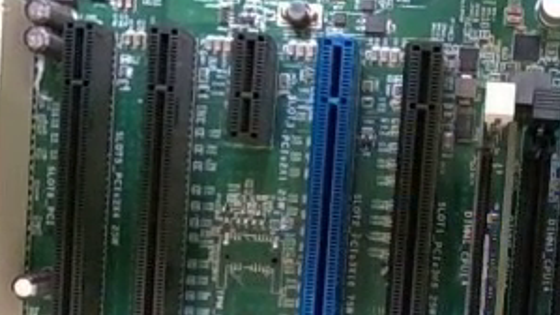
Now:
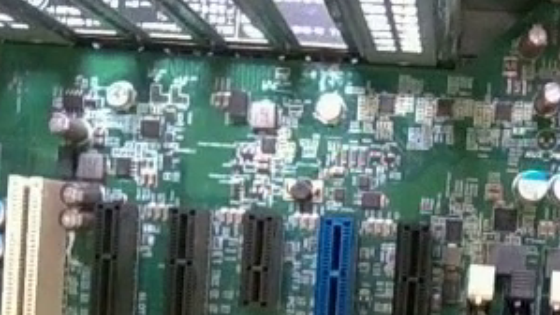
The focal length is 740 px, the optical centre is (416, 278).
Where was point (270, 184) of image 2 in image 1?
[263, 8]
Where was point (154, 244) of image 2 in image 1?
[133, 77]
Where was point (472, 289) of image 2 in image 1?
[491, 111]
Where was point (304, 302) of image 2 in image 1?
[300, 142]
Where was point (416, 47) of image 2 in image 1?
out of view
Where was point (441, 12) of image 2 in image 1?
out of view
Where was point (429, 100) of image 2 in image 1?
out of view
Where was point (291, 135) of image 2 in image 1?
out of view
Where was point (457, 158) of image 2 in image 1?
out of view
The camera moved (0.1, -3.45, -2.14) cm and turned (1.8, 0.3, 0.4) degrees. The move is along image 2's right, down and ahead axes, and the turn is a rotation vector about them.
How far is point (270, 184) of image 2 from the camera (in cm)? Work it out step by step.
In image 1: (263, 8)
Lens distortion: small
With the camera's turn undone = (263, 8) rotated by (-1.8, -0.3, -0.4) degrees = (259, 35)
Shift in y = 35 − 184 = -149 px
Pixels from centre = 35 − 278 = -243 px
Depth = (focal length × move down − pixels from centre × move ahead) / shift = (740 × (-3.45) − (-243) × (-2.14)) / (-149) = (-2553 − 520.02) / (-149) = -3073.02 / (-149) = 20.6 cm
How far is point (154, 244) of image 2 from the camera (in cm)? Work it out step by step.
In image 1: (133, 77)
Lens distortion: small
With the camera's turn undone = (133, 77) rotated by (-1.8, -0.3, -0.4) degrees = (130, 103)
Shift in y = 103 − 244 = -141 px
Pixels from centre = 103 − 278 = -175 px
Depth = (focal length × move down − pixels from centre × move ahead) / shift = (740 × (-3.45) − (-175) × (-2.14)) / (-141) = (-2553 − 374.5) / (-141) = -2927.5 / (-141) = 20.8 cm
